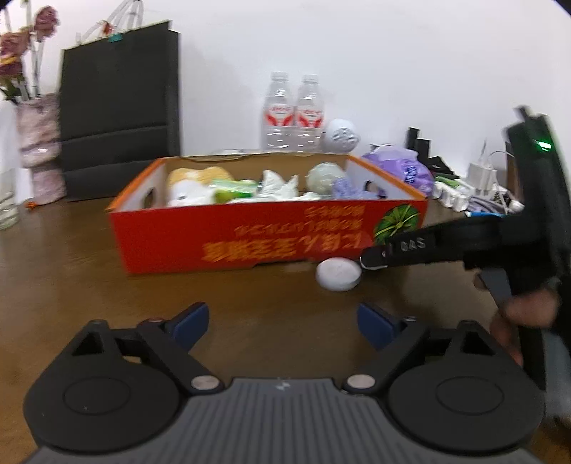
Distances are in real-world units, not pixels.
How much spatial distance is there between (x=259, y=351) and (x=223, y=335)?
0.098 feet

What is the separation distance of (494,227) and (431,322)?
0.378 ft

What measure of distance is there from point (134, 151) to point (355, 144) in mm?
450

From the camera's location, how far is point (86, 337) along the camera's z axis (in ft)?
0.237

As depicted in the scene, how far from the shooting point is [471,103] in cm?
59.7

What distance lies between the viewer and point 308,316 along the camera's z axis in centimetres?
20.6

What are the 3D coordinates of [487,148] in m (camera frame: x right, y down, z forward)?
(0.709, -0.316, 0.687)

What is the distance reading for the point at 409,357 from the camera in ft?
0.233

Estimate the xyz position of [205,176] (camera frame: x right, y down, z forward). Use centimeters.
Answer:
(-11.3, -9.0, 36.2)

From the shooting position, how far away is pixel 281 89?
0.484m

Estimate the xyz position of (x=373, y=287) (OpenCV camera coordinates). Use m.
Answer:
(0.084, 0.046, 0.239)

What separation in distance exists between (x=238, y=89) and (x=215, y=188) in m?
0.308

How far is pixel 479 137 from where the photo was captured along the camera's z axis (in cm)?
66.1

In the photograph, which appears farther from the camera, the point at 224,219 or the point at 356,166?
the point at 356,166

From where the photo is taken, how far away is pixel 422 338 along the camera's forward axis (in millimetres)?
79

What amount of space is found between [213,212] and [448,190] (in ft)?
1.537

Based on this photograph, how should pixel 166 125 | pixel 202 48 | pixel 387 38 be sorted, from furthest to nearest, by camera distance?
pixel 387 38 → pixel 202 48 → pixel 166 125

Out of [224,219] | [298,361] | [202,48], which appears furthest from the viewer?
[202,48]

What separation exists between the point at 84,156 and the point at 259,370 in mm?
496

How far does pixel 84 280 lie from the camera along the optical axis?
0.218 metres

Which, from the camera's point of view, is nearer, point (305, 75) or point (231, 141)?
point (305, 75)

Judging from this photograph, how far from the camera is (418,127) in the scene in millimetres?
615

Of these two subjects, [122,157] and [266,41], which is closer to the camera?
[122,157]
